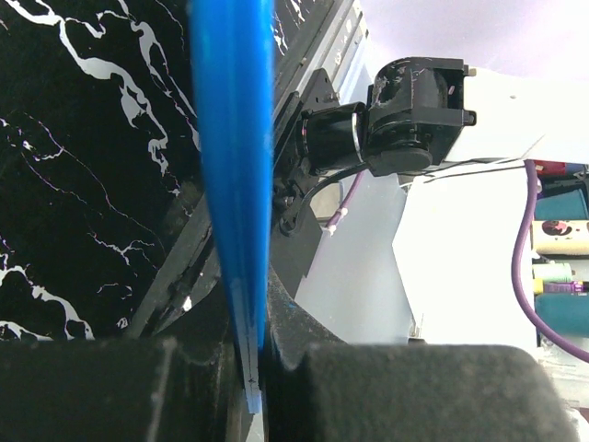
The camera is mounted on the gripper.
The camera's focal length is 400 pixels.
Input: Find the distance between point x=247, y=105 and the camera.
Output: 45 mm
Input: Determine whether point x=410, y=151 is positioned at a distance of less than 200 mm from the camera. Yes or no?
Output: no
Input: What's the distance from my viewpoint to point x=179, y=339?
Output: 76 mm
